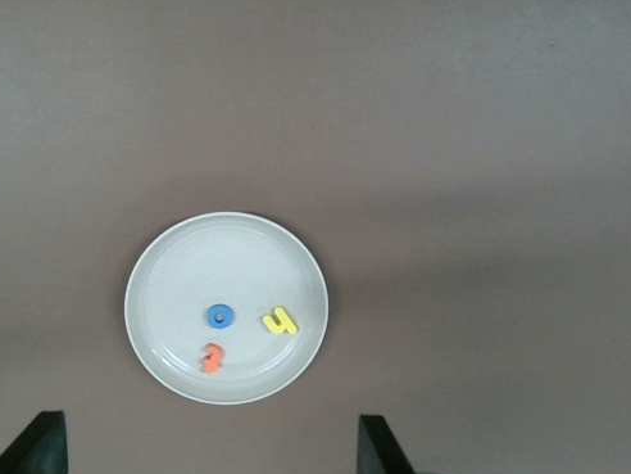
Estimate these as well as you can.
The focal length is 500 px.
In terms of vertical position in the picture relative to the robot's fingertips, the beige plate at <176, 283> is further up.
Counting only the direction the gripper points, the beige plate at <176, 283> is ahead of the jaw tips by 33 centimetres.
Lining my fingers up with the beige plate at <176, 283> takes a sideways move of 6 centimetres left.
